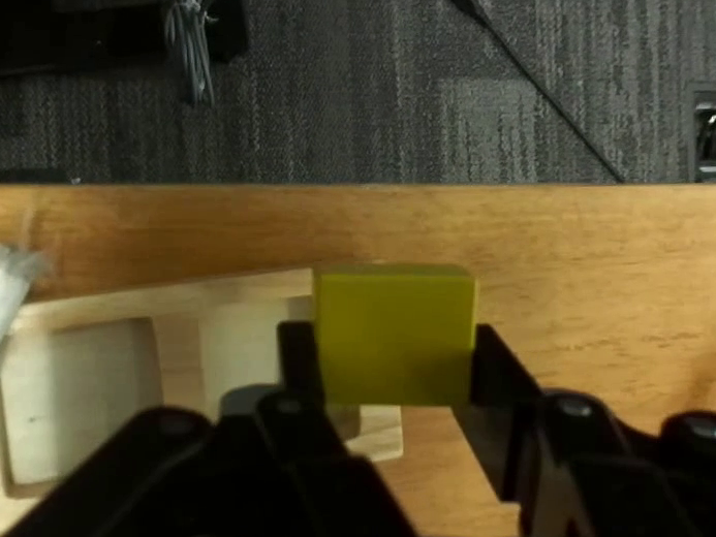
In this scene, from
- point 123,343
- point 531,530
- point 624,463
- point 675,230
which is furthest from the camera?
point 675,230

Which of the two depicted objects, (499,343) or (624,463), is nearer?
(624,463)

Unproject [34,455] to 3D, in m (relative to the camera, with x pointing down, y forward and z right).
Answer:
(0.046, 0.178, -0.079)

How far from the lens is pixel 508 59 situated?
49.91 inches

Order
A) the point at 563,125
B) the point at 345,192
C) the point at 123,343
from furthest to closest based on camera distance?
1. the point at 563,125
2. the point at 345,192
3. the point at 123,343

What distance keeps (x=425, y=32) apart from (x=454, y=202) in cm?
105.0

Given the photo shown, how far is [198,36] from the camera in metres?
0.59

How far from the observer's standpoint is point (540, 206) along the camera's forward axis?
9.22 inches

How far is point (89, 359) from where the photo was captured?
0.18 m

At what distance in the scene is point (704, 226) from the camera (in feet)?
0.84

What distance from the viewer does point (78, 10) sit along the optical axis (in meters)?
0.96

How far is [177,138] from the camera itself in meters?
1.07

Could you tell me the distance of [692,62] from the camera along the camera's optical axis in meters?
1.41

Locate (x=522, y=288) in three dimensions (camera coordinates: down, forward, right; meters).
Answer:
(0.006, 0.233, 0.048)

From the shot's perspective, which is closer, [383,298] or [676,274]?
[383,298]

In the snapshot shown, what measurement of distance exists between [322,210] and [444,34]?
108.4 centimetres

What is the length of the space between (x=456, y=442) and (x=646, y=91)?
1.28 meters

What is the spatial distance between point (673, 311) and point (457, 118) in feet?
3.33

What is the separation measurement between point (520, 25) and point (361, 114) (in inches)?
12.36

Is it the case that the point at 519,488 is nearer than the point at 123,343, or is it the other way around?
the point at 519,488

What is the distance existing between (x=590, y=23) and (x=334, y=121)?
483 millimetres

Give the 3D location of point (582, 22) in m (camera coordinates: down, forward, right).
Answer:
(-0.406, 1.318, 0.363)

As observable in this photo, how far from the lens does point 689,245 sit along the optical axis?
0.835ft
